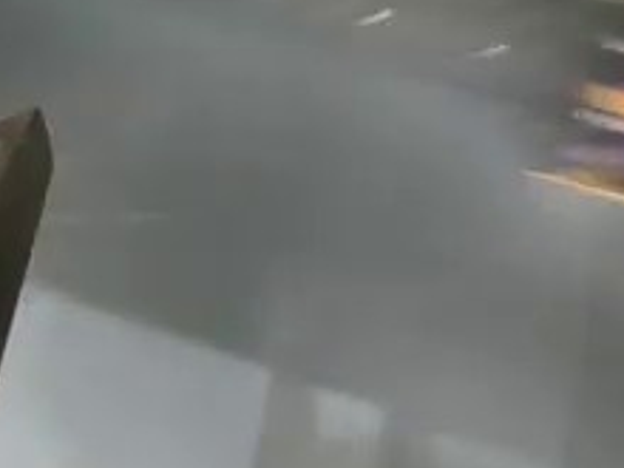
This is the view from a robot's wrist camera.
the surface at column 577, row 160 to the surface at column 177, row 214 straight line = 17.8 cm
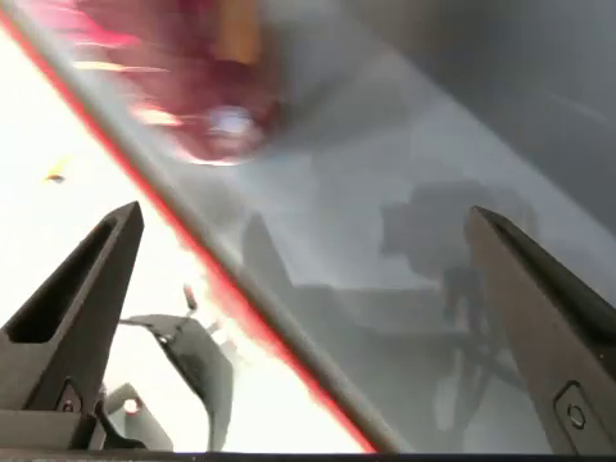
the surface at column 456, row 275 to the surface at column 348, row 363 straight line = 7.3 cm
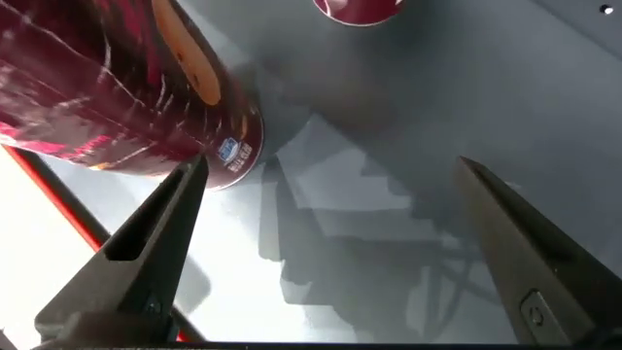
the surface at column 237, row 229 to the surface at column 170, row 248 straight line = 10.8 cm
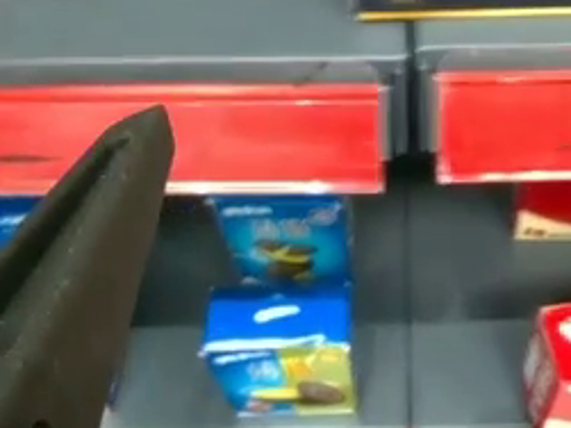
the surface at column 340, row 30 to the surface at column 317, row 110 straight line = 3.5 cm
